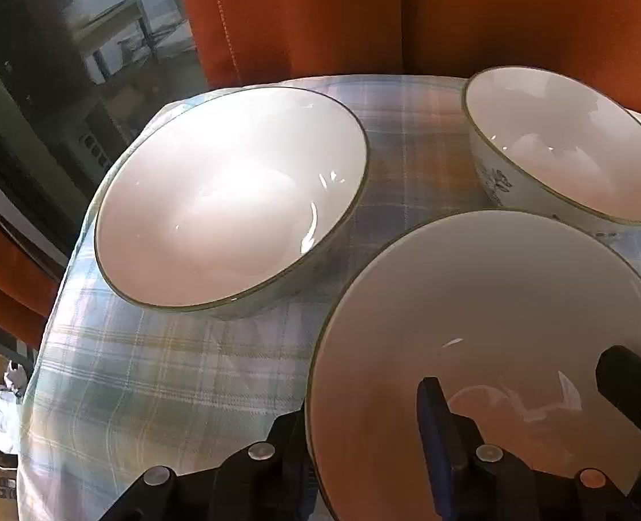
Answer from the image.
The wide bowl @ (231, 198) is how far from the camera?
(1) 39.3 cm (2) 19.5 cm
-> 2
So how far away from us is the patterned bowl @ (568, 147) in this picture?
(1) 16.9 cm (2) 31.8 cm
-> 1
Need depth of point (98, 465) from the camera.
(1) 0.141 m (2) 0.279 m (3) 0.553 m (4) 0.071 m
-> 1
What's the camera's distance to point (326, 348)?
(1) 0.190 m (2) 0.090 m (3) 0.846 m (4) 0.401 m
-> 2
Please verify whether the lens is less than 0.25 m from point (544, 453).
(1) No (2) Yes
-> 2
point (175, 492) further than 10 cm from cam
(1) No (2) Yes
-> 1
